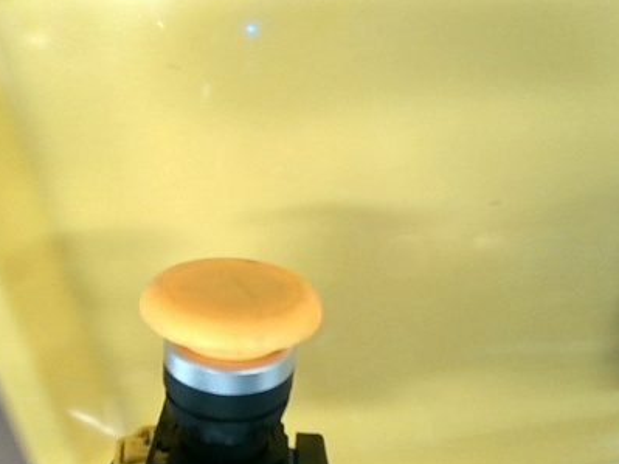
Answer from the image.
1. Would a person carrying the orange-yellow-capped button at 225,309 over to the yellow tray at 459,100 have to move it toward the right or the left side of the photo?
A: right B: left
A
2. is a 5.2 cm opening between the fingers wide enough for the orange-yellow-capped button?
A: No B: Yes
B
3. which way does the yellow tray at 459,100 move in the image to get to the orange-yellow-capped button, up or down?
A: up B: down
B
